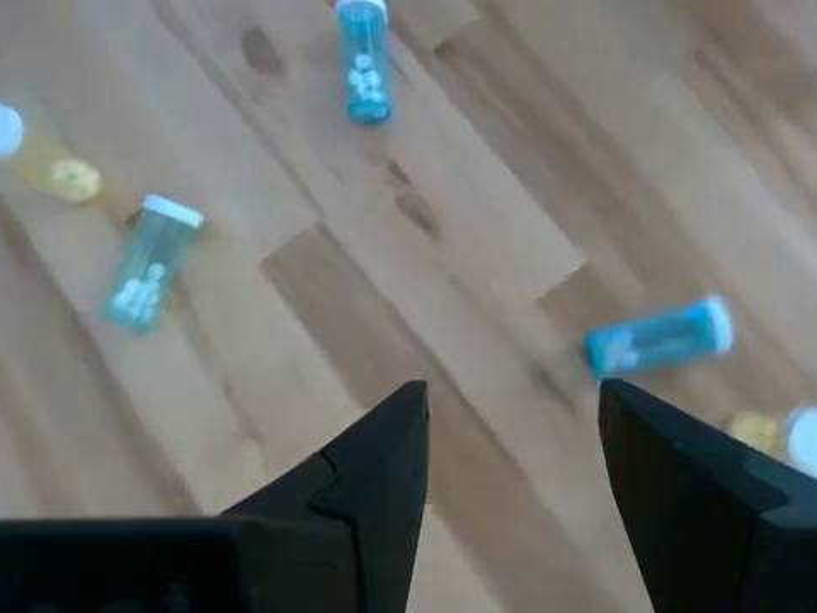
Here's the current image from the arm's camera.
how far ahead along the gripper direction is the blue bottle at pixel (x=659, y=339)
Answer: Looks like 5.4 inches.
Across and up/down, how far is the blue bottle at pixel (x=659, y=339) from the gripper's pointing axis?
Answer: Shift 3.0 inches right and 1.9 inches down.
